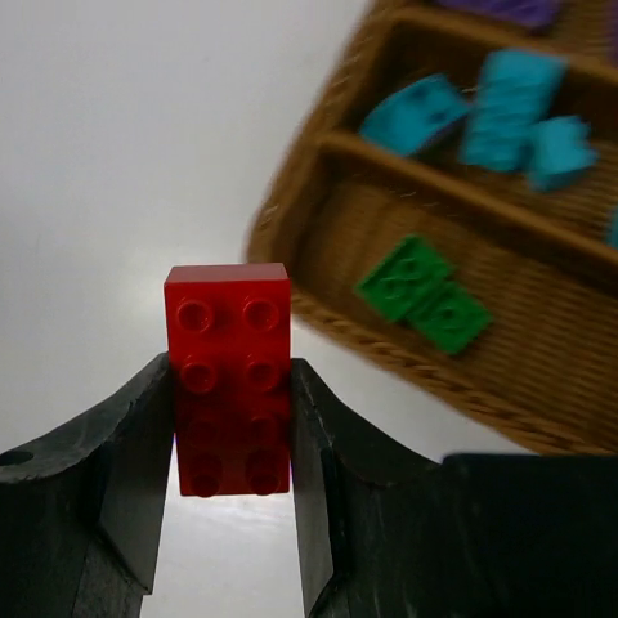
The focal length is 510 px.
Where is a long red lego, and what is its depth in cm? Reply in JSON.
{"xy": [228, 312], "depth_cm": 12.7}
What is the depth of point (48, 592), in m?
0.062
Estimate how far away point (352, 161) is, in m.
0.307
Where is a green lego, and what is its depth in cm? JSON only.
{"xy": [411, 273], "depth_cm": 30.0}
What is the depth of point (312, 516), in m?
0.086
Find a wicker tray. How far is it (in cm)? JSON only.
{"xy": [556, 376], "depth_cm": 29.5}
